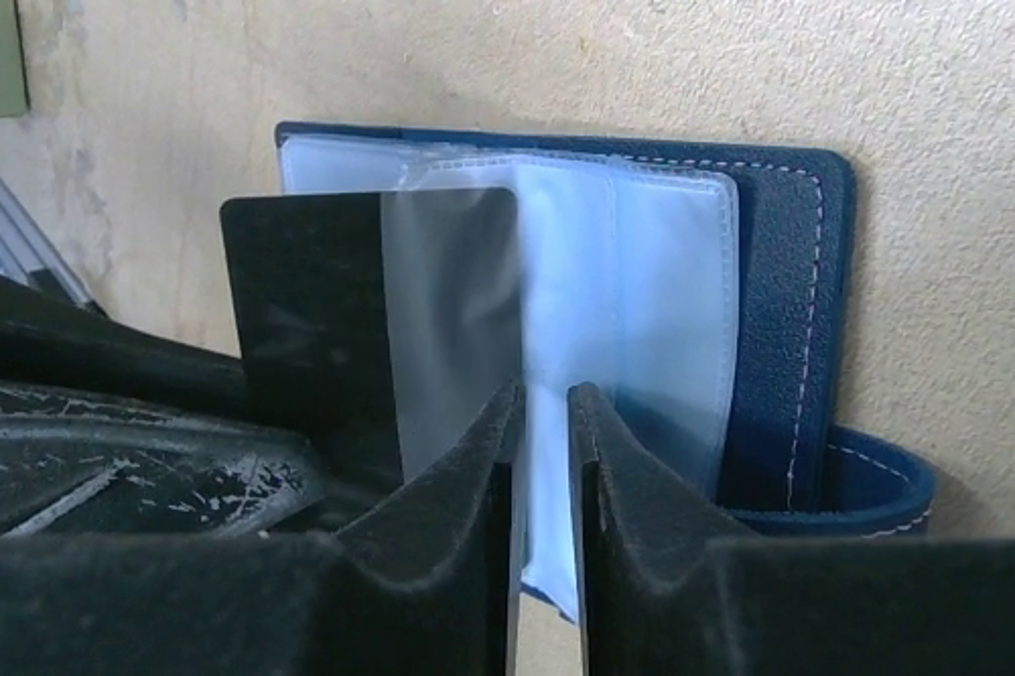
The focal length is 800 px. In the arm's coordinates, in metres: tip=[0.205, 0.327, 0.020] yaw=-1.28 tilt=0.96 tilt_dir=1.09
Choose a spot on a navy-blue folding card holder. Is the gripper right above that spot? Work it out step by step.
Navy-blue folding card holder: at (800, 476)
Spot straight below the gripper: (563, 394)
Error right in the picture: about 0.048 m
Error up in the picture: about 0.000 m
Picture right, in the arm's axes = (cos(yaw), sin(yaw)) = (cos(-1.28), sin(-1.28)) = (0.287, -0.958)
Picture up, in the arm's axes = (-sin(yaw), cos(yaw)) = (0.958, 0.287)
Move = error right * picture right + error up * picture up = 0.048 * (0.287, -0.958) + 0.000 * (0.958, 0.287) = (0.014, -0.046) m
Target = tip + move = (0.205, 0.327) + (0.014, -0.046) = (0.219, 0.281) m
Distance to move = sqrt(0.014^2 + (-0.046)^2) = 0.048 m
Lined up (within 0.02 m)? 0.048 >= 0.02, so no
